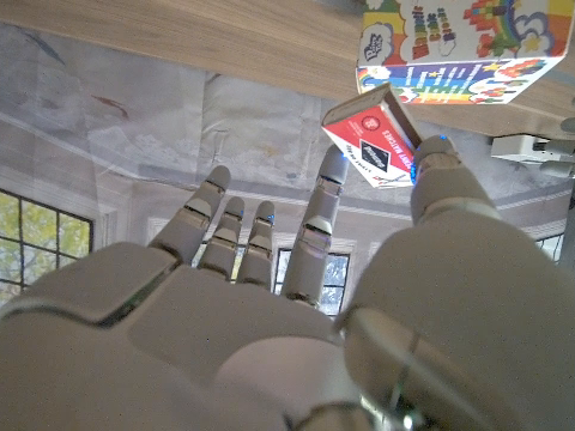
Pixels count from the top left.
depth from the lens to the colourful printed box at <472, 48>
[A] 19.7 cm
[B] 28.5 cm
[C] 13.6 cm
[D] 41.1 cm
[A] 19.7 cm
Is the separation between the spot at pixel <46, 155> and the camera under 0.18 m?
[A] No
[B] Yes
[A] No
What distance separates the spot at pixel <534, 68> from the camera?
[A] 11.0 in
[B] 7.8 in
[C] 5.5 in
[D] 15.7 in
[B] 7.8 in
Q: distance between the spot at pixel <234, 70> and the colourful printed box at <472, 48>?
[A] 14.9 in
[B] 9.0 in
[A] 14.9 in
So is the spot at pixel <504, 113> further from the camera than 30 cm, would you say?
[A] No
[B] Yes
[B] Yes
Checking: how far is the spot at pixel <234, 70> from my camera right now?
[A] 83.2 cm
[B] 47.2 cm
[B] 47.2 cm
